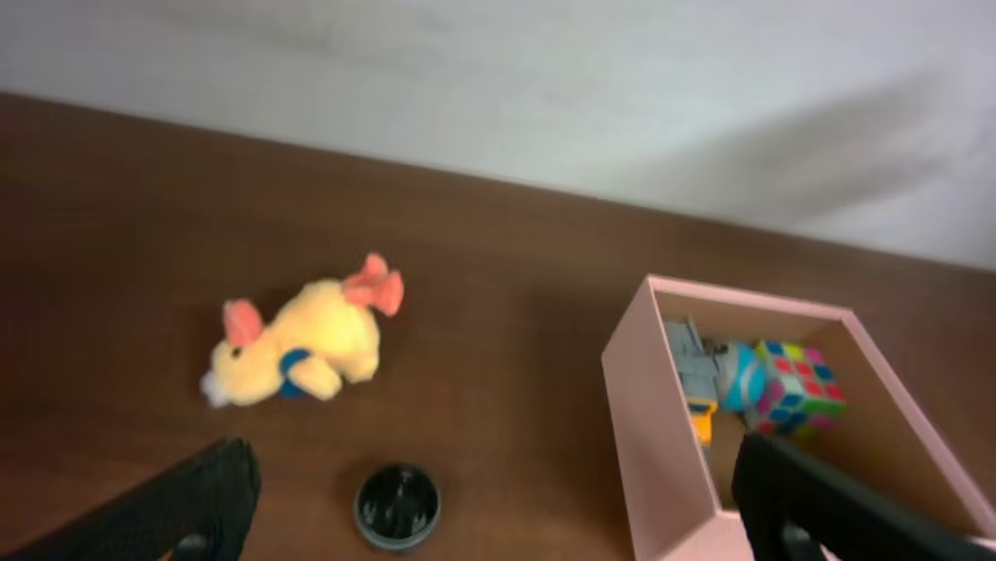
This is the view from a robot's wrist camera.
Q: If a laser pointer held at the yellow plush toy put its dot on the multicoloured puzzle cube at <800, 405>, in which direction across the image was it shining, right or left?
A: Right
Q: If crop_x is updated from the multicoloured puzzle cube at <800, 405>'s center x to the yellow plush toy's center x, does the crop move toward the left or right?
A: Left
